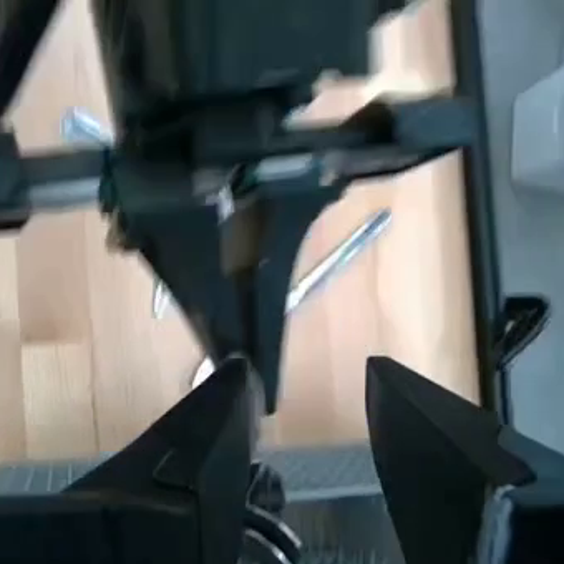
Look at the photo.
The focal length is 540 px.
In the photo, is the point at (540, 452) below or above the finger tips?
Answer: below
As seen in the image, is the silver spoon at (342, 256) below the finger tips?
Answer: nope
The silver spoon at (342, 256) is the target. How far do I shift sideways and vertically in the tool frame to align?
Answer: right: 2.4 in; down: 2.8 in
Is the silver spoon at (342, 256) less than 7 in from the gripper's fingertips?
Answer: nope
